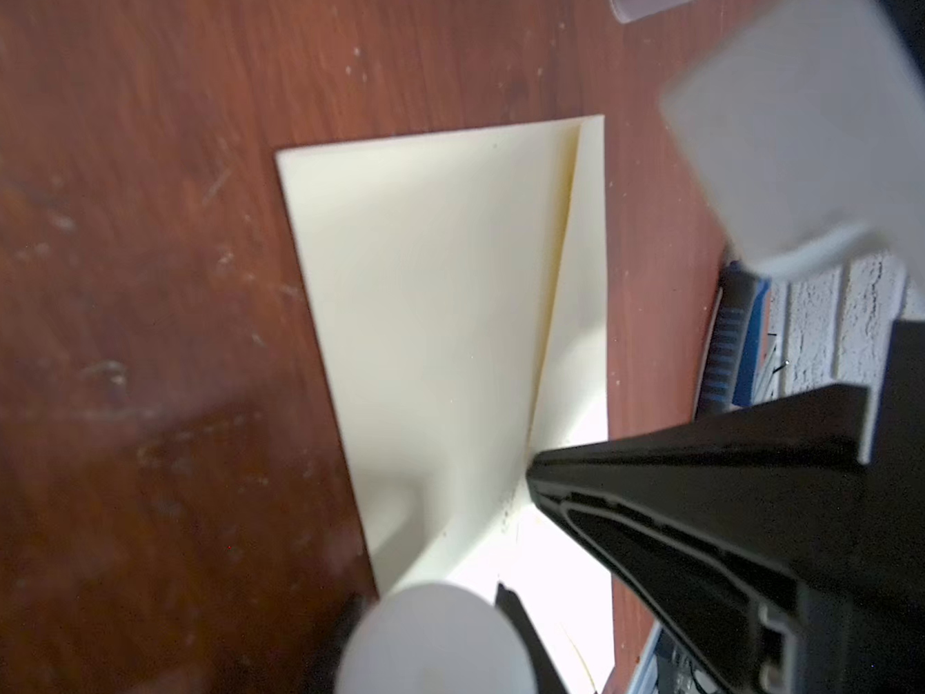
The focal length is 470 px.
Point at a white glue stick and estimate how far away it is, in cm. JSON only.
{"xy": [435, 669], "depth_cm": 5.3}
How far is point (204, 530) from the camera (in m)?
0.071
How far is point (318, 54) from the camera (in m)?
0.076
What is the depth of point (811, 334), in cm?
52.7
